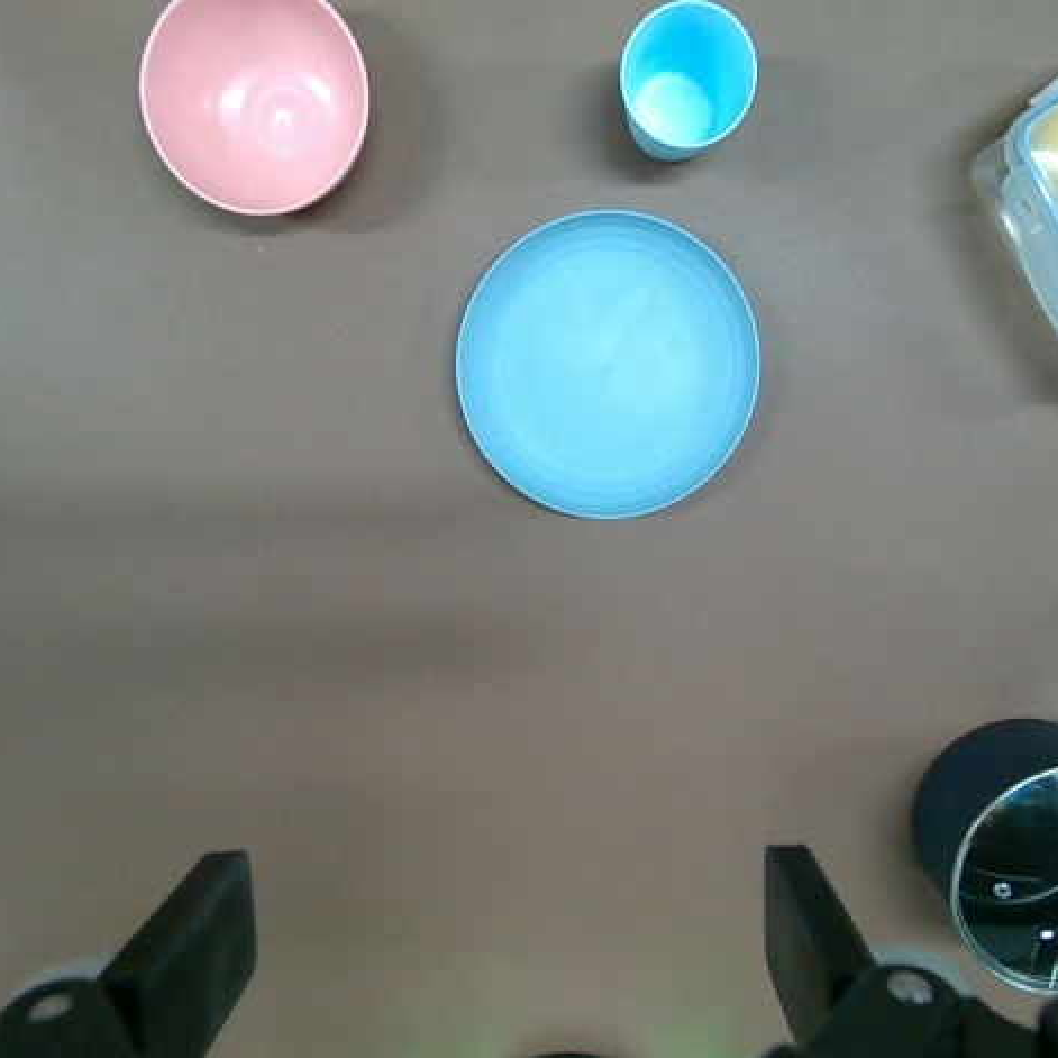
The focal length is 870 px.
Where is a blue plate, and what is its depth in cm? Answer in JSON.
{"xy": [609, 362], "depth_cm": 59.1}
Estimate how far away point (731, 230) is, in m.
0.576
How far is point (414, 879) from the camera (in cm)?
66.6
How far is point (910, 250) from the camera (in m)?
0.577
